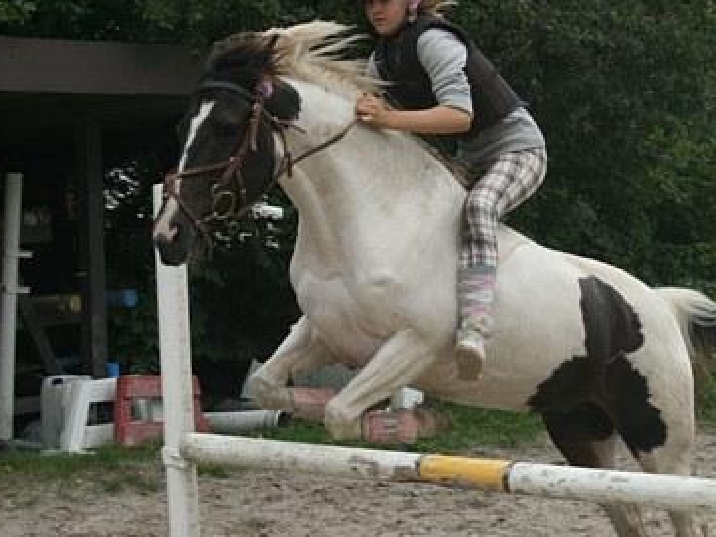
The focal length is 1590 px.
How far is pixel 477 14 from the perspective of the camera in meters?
10.5

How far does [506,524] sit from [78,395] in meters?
2.95

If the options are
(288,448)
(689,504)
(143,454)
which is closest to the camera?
(689,504)

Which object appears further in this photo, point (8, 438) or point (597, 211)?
point (597, 211)

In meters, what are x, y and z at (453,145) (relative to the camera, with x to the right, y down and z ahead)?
(0.64, -0.83, 10.74)

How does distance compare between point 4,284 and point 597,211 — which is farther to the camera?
point 597,211

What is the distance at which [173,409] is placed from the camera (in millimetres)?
4917

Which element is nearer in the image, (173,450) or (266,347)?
(173,450)

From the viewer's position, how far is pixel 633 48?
11.1 metres

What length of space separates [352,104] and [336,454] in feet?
3.84

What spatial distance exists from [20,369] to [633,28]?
16.0 feet

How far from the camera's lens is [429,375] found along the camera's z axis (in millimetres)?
4921

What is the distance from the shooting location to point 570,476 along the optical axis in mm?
3879

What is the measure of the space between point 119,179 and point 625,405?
24.0 feet

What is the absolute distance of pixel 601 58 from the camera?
11.1 meters

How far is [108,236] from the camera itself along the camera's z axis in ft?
39.1

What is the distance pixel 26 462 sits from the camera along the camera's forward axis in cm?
919

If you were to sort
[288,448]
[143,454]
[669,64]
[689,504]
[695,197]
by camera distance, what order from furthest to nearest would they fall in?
[695,197]
[669,64]
[143,454]
[288,448]
[689,504]

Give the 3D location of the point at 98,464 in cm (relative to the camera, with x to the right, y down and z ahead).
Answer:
(-150, 114, 923)

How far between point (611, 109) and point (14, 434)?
480 cm

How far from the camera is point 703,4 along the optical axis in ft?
39.4

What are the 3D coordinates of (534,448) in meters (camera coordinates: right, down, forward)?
(1.17, 1.20, 10.45)

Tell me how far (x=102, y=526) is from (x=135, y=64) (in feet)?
9.74
